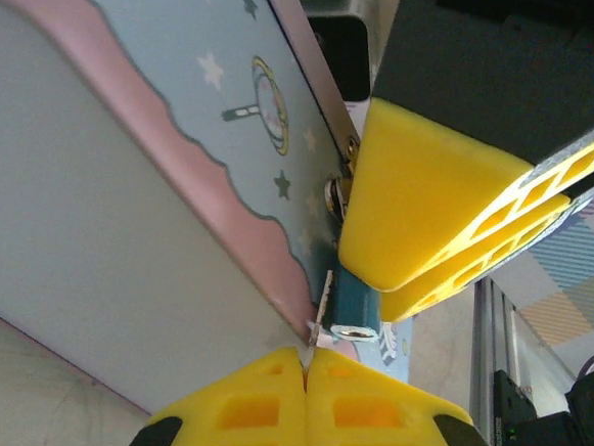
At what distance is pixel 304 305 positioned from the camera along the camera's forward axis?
0.091 meters

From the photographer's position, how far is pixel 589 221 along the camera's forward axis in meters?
0.576

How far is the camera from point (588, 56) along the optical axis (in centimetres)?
7.7

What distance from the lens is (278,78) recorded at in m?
0.086

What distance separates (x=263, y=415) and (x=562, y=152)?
0.240 feet

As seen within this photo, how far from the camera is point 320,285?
0.317 ft

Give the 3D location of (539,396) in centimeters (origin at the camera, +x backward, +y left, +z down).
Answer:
(-53.3, -32.8, 23.5)

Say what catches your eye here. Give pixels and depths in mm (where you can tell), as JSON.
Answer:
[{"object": "padlock", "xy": [356, 304], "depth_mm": 90}, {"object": "pale-blue cartoon tin", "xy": [135, 169]}, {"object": "key", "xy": [323, 307], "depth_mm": 94}]

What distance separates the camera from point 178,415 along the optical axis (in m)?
0.065

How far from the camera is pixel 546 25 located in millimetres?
83

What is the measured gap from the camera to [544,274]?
63.3 cm

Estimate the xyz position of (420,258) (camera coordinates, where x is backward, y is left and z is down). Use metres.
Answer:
(-0.082, -0.025, 0.007)

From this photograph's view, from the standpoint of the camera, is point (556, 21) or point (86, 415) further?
point (86, 415)

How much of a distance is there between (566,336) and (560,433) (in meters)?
0.355

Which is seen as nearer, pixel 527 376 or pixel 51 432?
pixel 51 432

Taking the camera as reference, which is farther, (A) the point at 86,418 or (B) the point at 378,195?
(A) the point at 86,418

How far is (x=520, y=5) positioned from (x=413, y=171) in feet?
0.161
